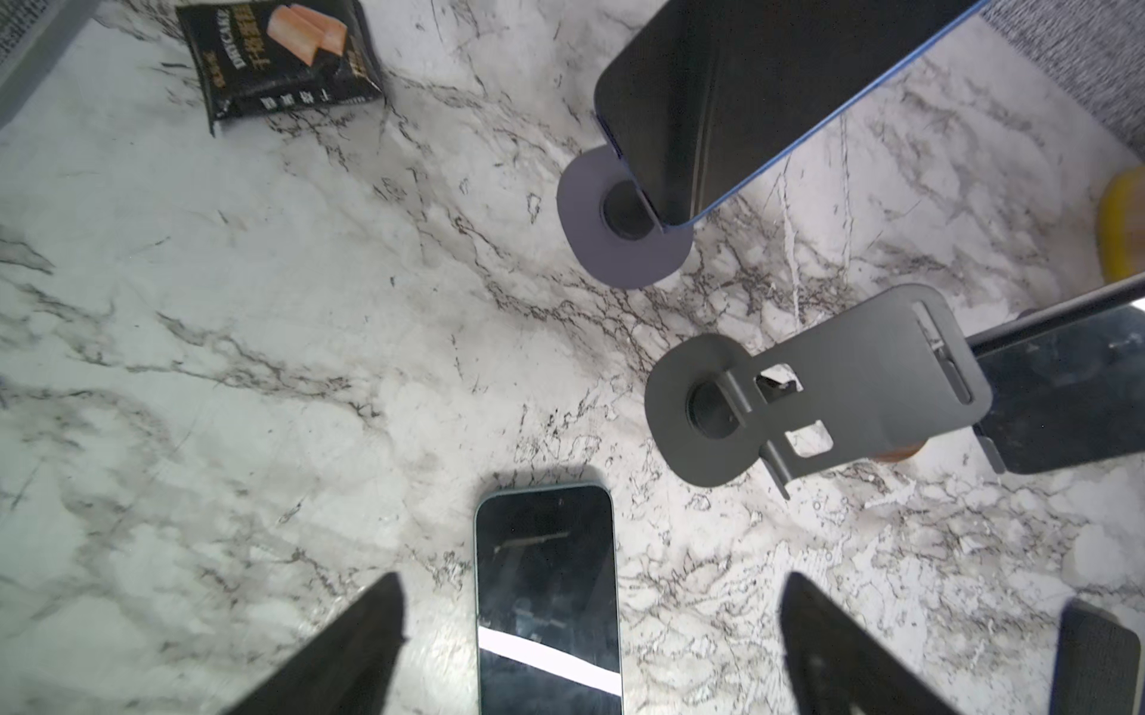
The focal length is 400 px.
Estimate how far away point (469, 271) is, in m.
0.210
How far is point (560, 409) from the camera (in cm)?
21.6
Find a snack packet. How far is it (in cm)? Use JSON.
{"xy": [280, 55], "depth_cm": 17.7}
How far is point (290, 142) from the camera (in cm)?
19.4
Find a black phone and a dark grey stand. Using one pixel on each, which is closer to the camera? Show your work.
Black phone: at (542, 532), depth: about 20.0 cm
Dark grey stand: at (630, 254), depth: about 23.2 cm
Depths: 20.0 < 23.2
Closer to the camera: black phone
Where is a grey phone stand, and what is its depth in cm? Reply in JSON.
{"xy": [888, 383], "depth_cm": 15.2}
